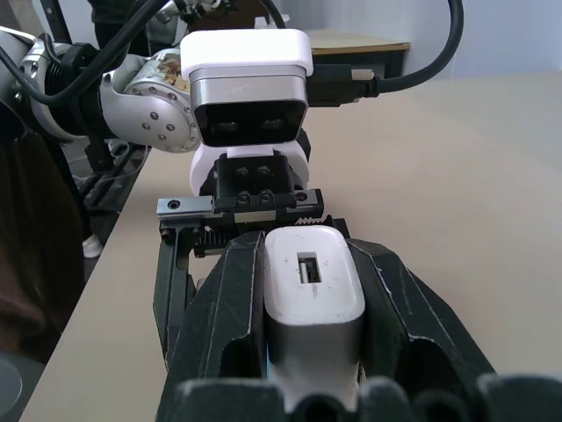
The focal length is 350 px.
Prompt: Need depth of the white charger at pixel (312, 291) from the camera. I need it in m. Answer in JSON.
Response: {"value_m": 0.077}

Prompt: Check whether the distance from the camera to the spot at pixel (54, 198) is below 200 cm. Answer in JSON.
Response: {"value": true}

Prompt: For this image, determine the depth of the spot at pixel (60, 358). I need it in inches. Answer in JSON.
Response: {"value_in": 7.6}

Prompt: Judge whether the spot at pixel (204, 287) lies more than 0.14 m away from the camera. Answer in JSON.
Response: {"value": false}

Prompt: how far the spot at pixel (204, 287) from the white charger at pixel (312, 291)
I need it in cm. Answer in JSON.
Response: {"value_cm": 2.4}

